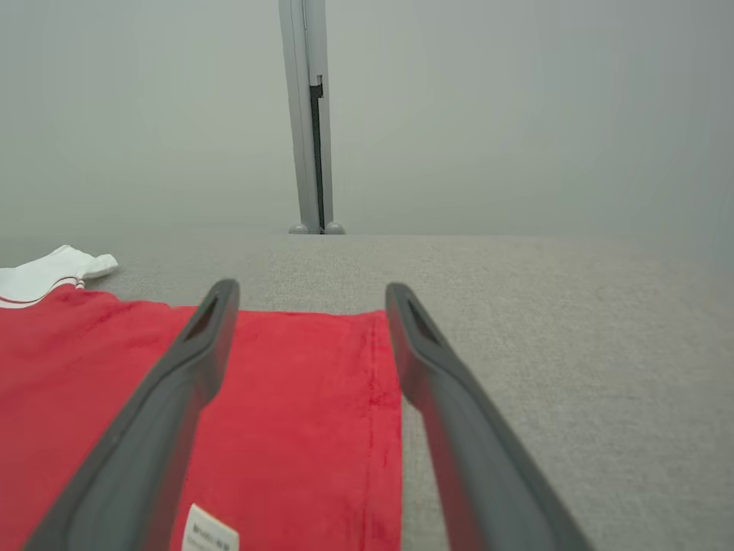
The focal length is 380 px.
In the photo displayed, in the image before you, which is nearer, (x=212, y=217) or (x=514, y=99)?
(x=514, y=99)

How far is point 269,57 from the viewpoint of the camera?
0.565m

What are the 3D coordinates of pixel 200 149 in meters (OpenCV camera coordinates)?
(-0.303, -0.232, 0.647)

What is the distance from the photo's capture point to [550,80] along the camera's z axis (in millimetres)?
577

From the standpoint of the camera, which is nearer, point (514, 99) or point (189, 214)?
point (514, 99)

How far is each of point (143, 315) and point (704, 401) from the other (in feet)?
1.191

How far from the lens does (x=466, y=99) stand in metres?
0.595

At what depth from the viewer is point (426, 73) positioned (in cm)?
57.6

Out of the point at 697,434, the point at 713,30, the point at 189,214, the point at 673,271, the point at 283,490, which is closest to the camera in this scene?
the point at 283,490

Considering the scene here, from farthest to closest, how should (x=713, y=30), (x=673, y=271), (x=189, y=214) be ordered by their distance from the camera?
(x=189, y=214) → (x=713, y=30) → (x=673, y=271)

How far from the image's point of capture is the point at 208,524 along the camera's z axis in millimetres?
126

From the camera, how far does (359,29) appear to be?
54.7 centimetres

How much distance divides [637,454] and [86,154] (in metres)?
0.887

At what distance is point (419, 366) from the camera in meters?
0.084

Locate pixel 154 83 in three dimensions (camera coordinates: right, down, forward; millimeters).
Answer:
(-362, -329, 587)

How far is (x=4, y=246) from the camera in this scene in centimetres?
41.8

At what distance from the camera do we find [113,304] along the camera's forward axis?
26.2 centimetres

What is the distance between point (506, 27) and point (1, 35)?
0.833 meters

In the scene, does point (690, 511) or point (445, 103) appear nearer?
point (690, 511)

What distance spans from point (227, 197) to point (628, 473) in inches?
26.99

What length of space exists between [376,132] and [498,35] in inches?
8.41

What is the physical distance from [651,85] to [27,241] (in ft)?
2.930

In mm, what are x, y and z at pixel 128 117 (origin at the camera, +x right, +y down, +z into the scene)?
(-431, -288, 619)
